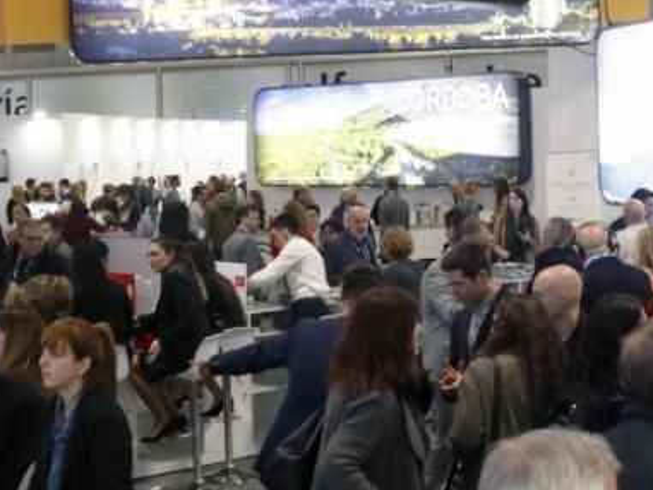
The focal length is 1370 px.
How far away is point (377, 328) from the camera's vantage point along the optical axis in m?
3.97

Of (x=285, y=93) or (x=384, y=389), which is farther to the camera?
(x=285, y=93)

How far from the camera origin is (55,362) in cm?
435

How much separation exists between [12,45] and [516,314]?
10.2m

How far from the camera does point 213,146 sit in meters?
17.4

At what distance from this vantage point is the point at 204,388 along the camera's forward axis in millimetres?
8917

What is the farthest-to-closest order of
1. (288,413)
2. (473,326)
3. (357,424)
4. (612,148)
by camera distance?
(612,148) → (473,326) → (288,413) → (357,424)

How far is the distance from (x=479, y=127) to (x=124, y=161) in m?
4.24

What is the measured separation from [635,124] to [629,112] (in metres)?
0.16

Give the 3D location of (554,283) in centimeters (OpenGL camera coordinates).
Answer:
(79, -13, -494)

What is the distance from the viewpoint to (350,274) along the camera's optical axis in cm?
521

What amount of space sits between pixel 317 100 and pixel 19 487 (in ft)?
37.8

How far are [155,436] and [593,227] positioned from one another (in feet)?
9.59

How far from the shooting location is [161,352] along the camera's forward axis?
287 inches

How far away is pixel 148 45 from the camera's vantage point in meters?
14.4

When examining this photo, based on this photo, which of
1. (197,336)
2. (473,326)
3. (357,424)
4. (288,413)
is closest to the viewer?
(357,424)

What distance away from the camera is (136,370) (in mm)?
7741

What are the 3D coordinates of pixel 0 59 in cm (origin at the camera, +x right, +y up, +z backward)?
(-386, 221, -1586)

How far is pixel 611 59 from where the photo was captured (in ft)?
45.0

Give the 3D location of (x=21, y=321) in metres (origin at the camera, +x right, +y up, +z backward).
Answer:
(-1.12, -0.28, -4.97)

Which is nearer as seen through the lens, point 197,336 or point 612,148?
point 197,336

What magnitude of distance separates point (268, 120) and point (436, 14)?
2.59m

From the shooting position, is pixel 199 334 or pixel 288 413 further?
pixel 199 334
